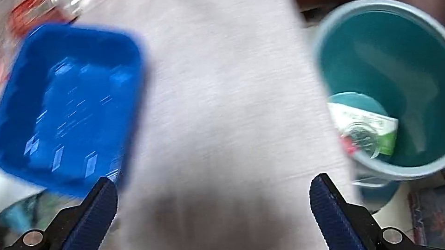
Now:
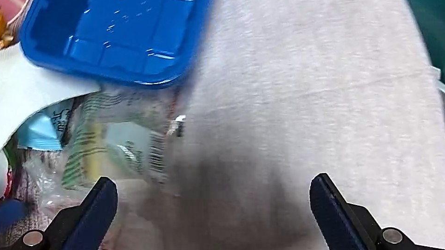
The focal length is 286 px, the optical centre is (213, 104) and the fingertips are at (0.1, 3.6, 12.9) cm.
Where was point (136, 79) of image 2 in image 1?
[82, 182]
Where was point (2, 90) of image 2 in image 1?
out of view
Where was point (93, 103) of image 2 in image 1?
[53, 197]
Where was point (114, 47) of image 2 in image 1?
[65, 149]
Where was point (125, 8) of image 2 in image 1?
[72, 113]
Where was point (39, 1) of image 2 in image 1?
[1, 112]
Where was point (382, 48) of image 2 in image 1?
[290, 148]
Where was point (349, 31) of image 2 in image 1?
[259, 134]
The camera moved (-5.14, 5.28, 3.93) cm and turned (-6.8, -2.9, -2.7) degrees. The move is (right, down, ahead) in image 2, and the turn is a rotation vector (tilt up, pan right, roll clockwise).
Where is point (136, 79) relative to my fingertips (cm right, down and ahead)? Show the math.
Same point in image 1: (82, 182)
Lens distortion: too large to triangulate
Depth by eye ≈ 15.9 cm
Right of the camera = (x − centre x) × depth ÷ focal length = (136 − 213) × 15.9 ÷ 286 = -4.3 cm
Down from the camera = (y − centre y) × depth ÷ focal length = (79 − 104) × 15.9 ÷ 286 = -1.4 cm
From the fingertips = (right, down, depth) − fingertips = (-4.3, -1.4, 15.9) − (0.1, 3.6, 12.9) = (-4.4, -5.0, 3.0) cm
Would the fingertips close on that exact spot? no
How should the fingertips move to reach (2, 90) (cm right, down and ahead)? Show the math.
Same point in image 1: out of view, so can't triangulate
Depth by eye ≈ 18.1 cm
Right of the camera ≈ -16.7 cm
Down from the camera ≈ -1.1 cm
From the fingertips = (right, down, depth) − fingertips = (-16.7, -1.1, 18.1) − (0.1, 3.6, 12.9) = (-16.8, -4.7, 5.2) cm
Would the fingertips close on that exact spot? no
